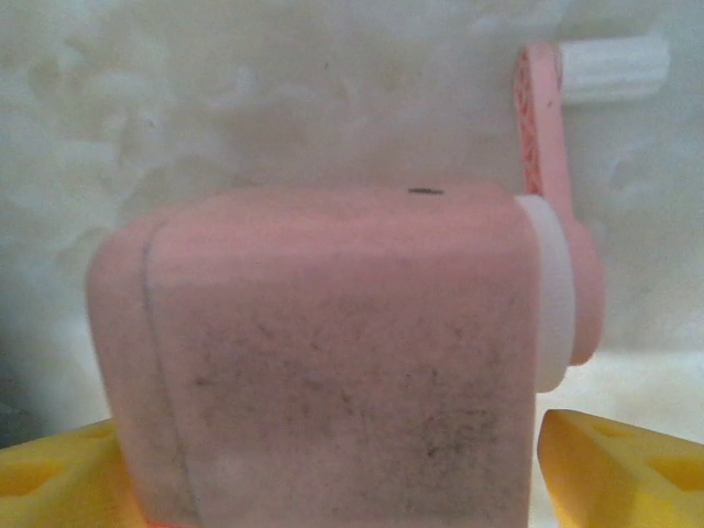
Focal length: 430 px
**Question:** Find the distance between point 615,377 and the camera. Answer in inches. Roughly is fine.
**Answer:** That's 4 in.

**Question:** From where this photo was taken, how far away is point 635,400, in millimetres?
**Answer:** Somewhere near 112 mm.

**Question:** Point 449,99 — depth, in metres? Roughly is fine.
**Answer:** Approximately 0.09 m.

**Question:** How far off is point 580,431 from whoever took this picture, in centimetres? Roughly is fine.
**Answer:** It's 8 cm away.

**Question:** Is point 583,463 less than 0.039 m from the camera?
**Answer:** no

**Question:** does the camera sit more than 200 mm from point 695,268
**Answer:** no

